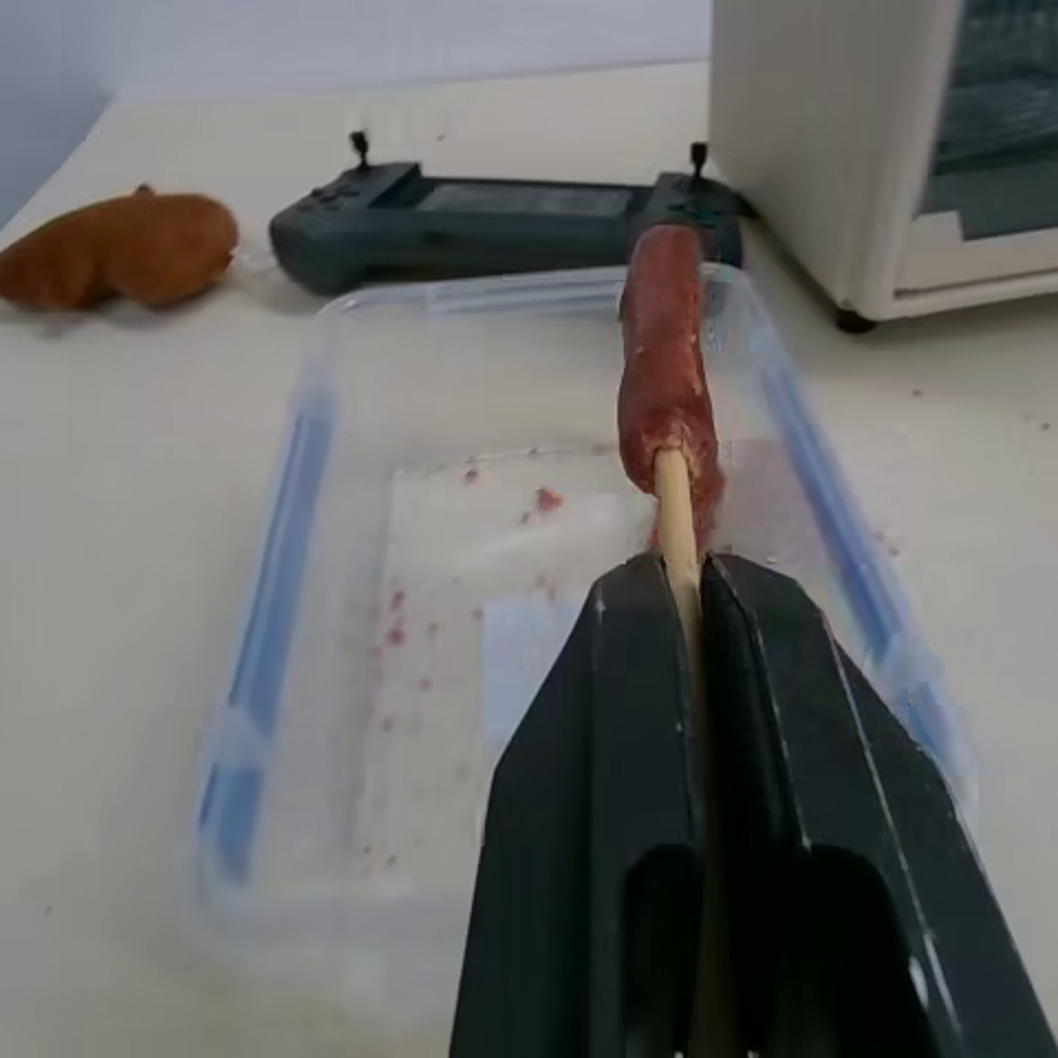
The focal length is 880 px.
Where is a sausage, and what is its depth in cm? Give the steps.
Location: (662, 402)
Edge pixels: (620, 392), (706, 384)
Size in pixels = sqrt((706 - 620)^2 + (392 - 384)^2) = 86 px
True size: about 1.4 cm
Distance from the camera = focal length * true size / size in pixels = 880 * 1.4 / 86 = 14.3 cm
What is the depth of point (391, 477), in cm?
31.1
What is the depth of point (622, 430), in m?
0.139
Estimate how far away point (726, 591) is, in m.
0.082
